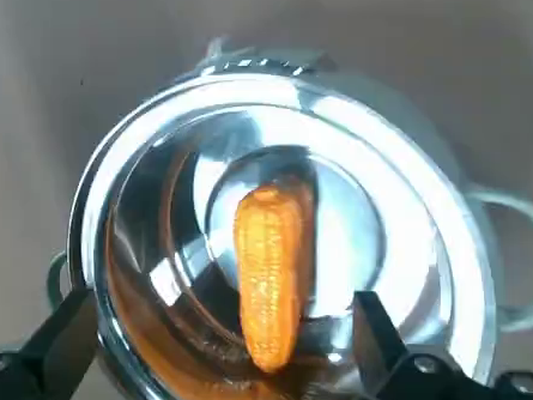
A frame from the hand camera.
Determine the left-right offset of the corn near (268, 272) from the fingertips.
right 1.8 cm
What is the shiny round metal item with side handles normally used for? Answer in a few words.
Cooking food
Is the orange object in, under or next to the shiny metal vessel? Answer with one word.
In
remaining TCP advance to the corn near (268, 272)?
approximately 13.4 cm
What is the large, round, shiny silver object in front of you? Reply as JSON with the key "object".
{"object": "pot"}
